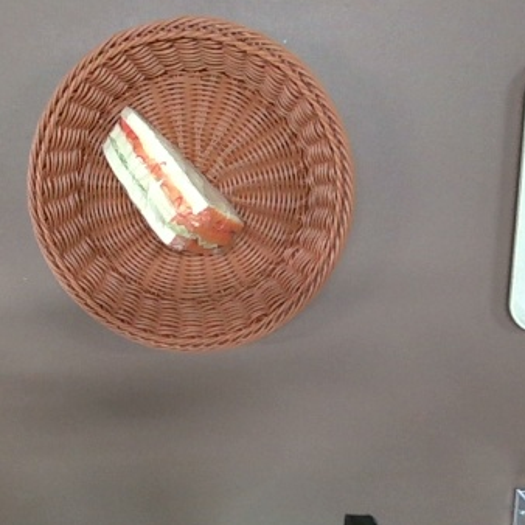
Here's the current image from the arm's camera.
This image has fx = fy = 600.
Q: Which way, left or right, should the round reddish-brown wicker basket at x=289, y=261 be dragged across the image to reach the sandwich?
(1) left
(2) right
A: 1
Q: If the camera-carrying gripper advances 41 inches, do the fingertips travel past the point even with the round reddish-brown wicker basket at x=289, y=261?
(1) No
(2) Yes
A: 2
